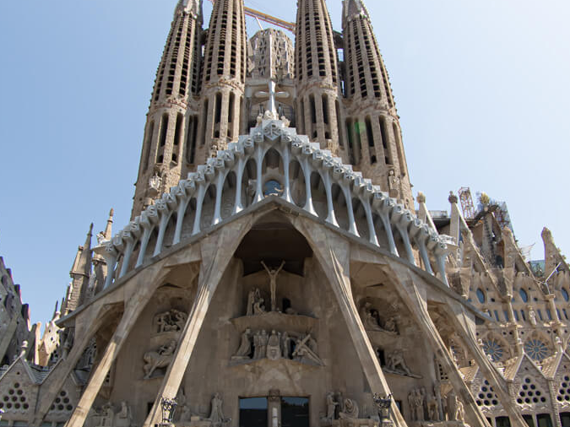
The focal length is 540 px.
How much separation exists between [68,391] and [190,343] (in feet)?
34.8

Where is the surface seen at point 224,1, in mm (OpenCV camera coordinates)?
(-5854, -20455, 51774)

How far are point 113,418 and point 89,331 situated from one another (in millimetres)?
4915

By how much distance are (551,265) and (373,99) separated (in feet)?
77.3

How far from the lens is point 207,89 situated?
46.2 metres

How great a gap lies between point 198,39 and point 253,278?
2993 cm

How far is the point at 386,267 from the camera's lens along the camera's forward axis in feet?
96.3

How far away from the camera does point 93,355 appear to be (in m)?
33.9

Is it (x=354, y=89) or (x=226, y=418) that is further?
(x=354, y=89)

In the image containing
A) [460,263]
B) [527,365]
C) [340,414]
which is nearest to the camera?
[340,414]

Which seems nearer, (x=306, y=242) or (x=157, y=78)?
(x=306, y=242)

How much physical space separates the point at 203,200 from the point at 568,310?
116 ft

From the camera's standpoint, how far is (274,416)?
2865 centimetres

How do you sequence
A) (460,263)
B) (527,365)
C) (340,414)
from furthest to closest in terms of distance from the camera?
(460,263)
(527,365)
(340,414)

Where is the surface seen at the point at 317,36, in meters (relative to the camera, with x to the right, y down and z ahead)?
(3.03, -16.33, 49.61)

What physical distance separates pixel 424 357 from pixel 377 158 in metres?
17.2

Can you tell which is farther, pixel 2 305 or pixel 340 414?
pixel 2 305

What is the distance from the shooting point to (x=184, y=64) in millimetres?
47700

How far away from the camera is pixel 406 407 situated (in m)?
29.5

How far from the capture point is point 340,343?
30329 mm

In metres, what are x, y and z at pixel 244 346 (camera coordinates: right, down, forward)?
(-2.26, 7.38, 30.05)

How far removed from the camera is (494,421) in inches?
1392

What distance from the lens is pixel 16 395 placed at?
30768mm
